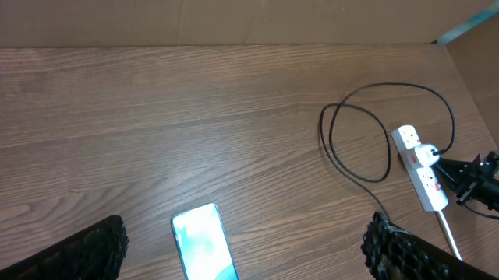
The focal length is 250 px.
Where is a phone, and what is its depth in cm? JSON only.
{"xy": [196, 224], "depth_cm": 40.9}
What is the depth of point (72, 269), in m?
0.07
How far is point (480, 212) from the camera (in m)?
0.66
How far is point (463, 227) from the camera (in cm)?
62.0
